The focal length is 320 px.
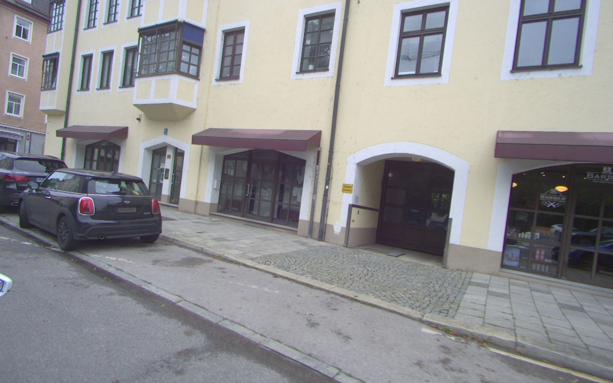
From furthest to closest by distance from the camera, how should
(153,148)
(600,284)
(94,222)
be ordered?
(153,148) > (600,284) > (94,222)

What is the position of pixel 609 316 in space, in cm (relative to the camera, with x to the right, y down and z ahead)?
(484, 180, 507)

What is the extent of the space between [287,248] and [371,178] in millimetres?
4153

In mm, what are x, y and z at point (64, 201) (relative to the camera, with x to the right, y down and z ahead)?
(-4319, 21, 5599)

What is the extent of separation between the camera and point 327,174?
375 inches

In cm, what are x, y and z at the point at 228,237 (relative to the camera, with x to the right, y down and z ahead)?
(-209, 95, 827)

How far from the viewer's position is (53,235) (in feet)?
21.9

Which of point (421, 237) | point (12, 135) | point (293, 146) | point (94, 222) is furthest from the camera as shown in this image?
point (12, 135)

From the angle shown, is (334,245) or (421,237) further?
(421,237)

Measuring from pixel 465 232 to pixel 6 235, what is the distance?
393 inches

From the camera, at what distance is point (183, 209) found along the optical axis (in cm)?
1260

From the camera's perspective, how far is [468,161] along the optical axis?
25.5ft

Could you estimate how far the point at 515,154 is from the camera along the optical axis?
6.60m

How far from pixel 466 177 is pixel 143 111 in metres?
12.6

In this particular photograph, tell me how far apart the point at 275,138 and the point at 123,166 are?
899 centimetres

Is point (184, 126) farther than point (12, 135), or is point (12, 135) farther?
point (12, 135)

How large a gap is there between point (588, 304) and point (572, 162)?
114 inches

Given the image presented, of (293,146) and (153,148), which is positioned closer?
(293,146)

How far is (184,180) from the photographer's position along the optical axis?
12602 millimetres

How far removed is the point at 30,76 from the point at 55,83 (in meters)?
17.9

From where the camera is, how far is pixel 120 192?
6544mm

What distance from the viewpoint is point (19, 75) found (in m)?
29.1

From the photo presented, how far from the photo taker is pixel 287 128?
10.4 meters
